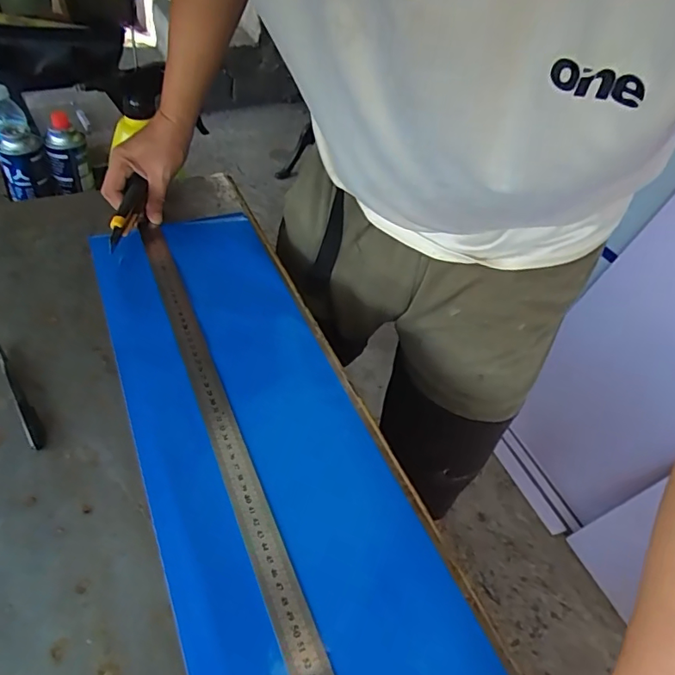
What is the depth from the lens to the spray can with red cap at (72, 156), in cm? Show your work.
Edge pixels: (58, 110), (76, 193)
Real size parallel to the image plane: about 14.2 cm
Apparent size = sqrt((76 - 58)^2 + (193 - 110)^2) = 85 px
Focal length: about 500 px
Distance from the camera = focal length * real size / apparent size = 500 * 14.2 / 85 = 83.5 cm
